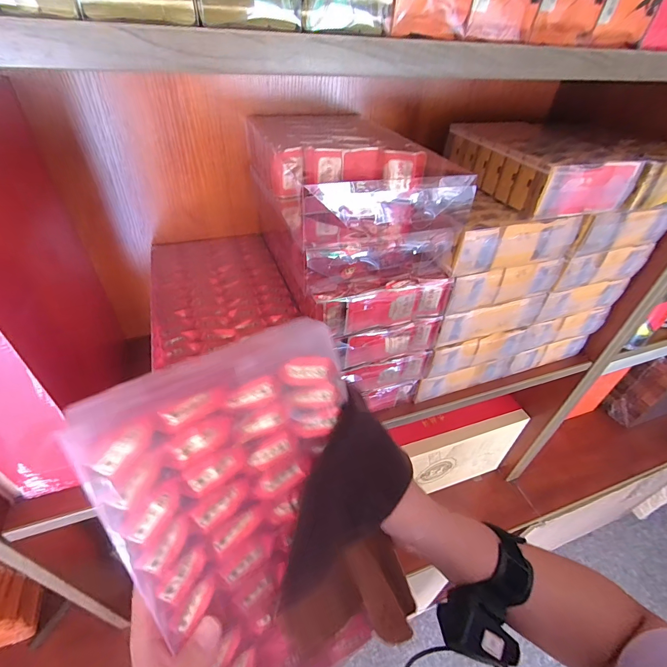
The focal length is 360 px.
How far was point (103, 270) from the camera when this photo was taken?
0.533 meters

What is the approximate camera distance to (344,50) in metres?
0.209

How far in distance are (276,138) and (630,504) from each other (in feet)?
4.983

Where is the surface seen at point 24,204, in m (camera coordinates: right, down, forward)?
(-0.369, -0.154, 0.425)

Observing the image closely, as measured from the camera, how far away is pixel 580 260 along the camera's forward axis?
462 millimetres

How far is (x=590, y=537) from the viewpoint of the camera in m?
1.566

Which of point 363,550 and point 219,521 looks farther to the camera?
point 363,550

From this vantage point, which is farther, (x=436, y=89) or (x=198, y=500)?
(x=436, y=89)

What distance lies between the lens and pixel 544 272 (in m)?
0.460

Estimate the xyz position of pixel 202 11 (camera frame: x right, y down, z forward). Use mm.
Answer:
(-72, -178, 197)

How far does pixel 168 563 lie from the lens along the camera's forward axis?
21.4cm

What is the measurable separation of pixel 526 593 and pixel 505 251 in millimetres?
330

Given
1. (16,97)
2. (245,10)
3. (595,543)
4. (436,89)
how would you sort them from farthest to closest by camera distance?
(595,543) → (436,89) → (16,97) → (245,10)

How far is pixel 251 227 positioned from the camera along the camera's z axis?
56.0 cm

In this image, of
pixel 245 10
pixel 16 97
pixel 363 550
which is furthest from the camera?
pixel 16 97

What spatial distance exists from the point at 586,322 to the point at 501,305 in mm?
226

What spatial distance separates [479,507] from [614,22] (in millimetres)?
924

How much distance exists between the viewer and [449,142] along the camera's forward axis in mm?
503

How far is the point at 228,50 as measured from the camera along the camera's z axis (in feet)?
0.630

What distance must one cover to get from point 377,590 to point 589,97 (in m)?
0.729

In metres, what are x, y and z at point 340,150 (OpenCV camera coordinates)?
(0.008, -0.201, 0.391)

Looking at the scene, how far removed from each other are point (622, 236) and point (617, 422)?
84.8 cm

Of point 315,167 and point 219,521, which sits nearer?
point 219,521
